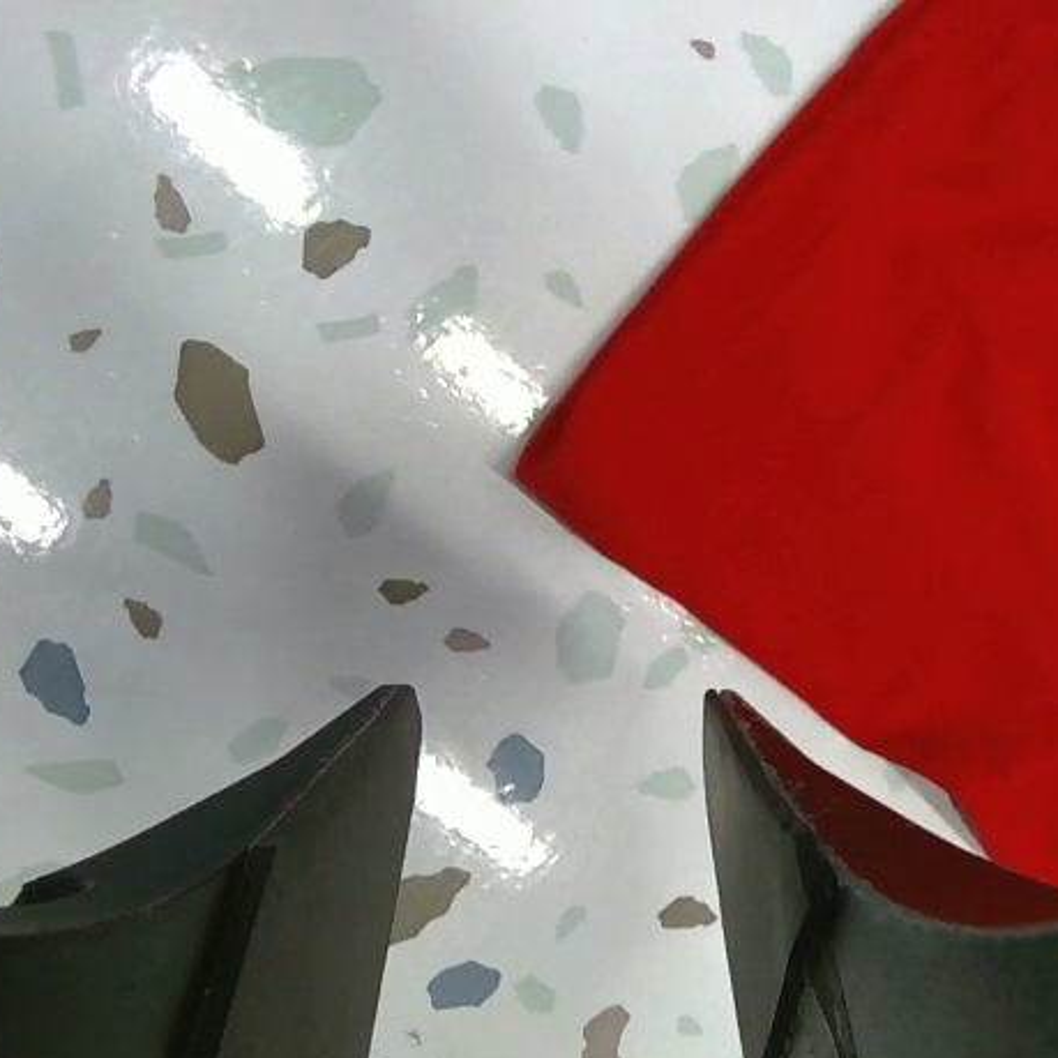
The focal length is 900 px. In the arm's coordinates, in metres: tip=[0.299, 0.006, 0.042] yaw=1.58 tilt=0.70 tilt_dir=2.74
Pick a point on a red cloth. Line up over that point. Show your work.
Red cloth: pixel (957, 420)
Going straight down, the gripper lands at: (508, 647)
Gap right in the image ≈ 0.105 m
Gap up in the image ≈ 0.044 m
Image right, in the arm's axes = (cos(yaw), sin(yaw)) = (cos(1.58), sin(1.58)) = (-0.009, 1.000)
Image up, in the arm's axes = (-sin(yaw), cos(yaw)) = (-1.000, -0.009)
Move = gap right × image right + gap up × image up = 0.105 × (-0.009, 1.000) + 0.044 × (-1.000, -0.009) = (-0.045, 0.105) m
Goal = tip + move = (0.299, 0.006) + (-0.045, 0.105) = (0.254, 0.111) m
Length of the move = √((-0.045)² + 0.105²) = 0.114 m
Lined up already (within 0.02 m)? 0.114 ≥ 0.02, so no
